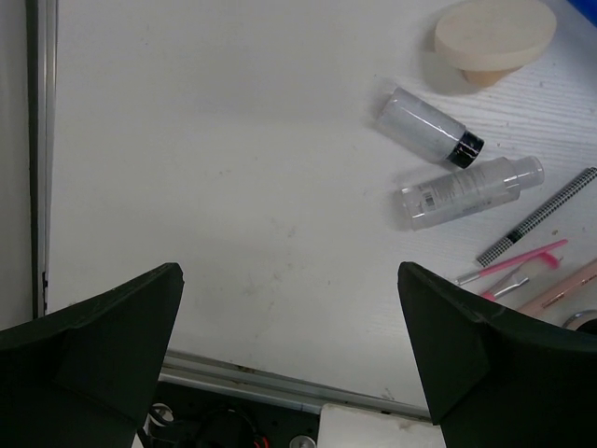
farther object (pixel column 449, row 416 | pixel column 368, row 359) = pixel column 368, row 359
closest between pixel column 326, row 138 and pixel column 499, row 352 = pixel column 499, row 352
pixel column 449, row 416–pixel column 368, row 359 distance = 12 inches
